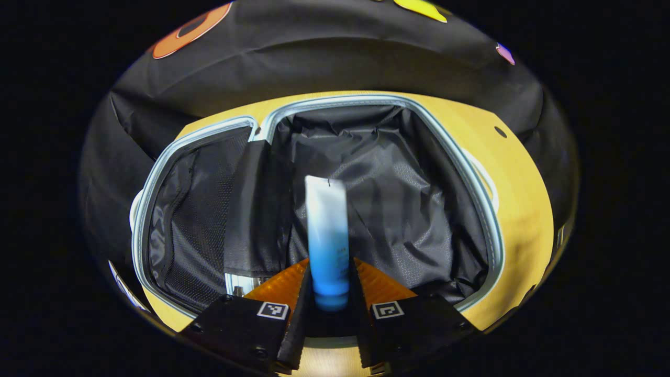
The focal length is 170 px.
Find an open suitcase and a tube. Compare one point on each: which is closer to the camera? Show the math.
Open suitcase: at (471, 173), depth ≈ 14.0 cm
Tube: at (327, 235), depth ≈ 11.4 cm
Compare the depths: 11.4 < 14.0
Closer to the camera: tube
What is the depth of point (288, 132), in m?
0.237
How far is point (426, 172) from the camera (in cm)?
21.0
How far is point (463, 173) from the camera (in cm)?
15.0
